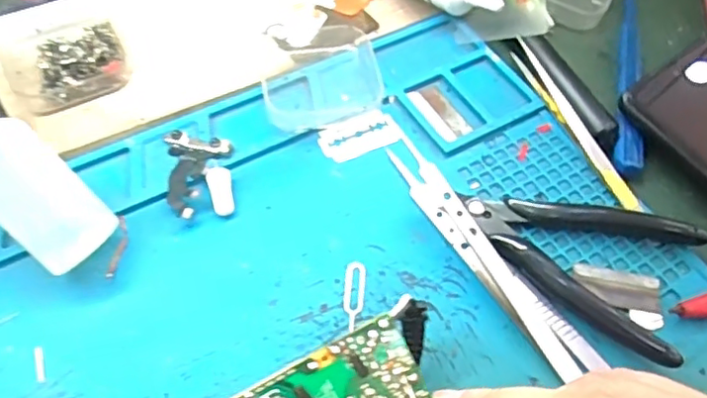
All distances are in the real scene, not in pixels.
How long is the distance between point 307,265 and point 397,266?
0.042 meters

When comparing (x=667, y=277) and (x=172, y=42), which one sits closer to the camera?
(x=667, y=277)

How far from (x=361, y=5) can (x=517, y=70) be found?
0.108m

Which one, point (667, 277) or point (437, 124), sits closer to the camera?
point (667, 277)

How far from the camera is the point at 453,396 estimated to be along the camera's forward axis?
0.749ft

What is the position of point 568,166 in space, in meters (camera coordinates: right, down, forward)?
(0.112, -0.017, 0.326)

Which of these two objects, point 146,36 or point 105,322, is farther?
point 146,36

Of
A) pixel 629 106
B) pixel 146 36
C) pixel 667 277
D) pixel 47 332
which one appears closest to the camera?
pixel 47 332

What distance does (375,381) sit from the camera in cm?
22.1

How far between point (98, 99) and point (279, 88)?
0.331 ft

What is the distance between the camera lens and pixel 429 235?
0.976 feet

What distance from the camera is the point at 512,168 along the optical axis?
324 mm

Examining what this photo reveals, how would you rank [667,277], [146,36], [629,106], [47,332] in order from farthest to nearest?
[146,36] > [629,106] > [667,277] > [47,332]

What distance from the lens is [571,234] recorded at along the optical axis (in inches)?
11.90

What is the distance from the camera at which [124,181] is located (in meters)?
0.299

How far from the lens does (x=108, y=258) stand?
27.9 centimetres

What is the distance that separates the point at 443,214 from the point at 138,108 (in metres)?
0.176

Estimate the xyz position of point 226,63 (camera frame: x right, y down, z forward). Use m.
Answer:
(-0.075, -0.080, 0.363)

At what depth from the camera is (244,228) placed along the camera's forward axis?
29.5 centimetres

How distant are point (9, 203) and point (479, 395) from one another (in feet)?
0.660

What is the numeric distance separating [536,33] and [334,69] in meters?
0.120

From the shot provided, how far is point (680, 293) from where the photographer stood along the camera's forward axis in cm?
28.7

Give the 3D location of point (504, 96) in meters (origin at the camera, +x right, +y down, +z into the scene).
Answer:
(0.085, -0.057, 0.348)
